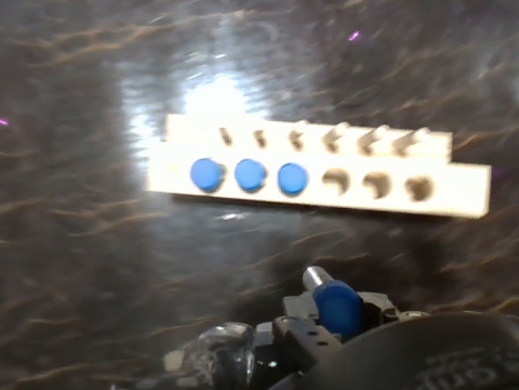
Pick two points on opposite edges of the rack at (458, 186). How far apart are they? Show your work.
Physical span ≈ 23.4 cm
Edge pixels: (154, 150), (489, 176)
Span in the image = √((489 − 154)² + (176 − 150)²) = 336 px
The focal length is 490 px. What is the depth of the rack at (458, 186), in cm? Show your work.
Distance = focal length × physical span / span in the image = 490 × 23.4 / 336 = 34.1 cm
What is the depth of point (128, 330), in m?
0.428
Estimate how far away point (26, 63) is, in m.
0.418
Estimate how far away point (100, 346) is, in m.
0.428
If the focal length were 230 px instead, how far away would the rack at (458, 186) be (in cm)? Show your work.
Distance = focal length × physical span / span in the image = 230 × 23.4 / 336 = 16.0 cm
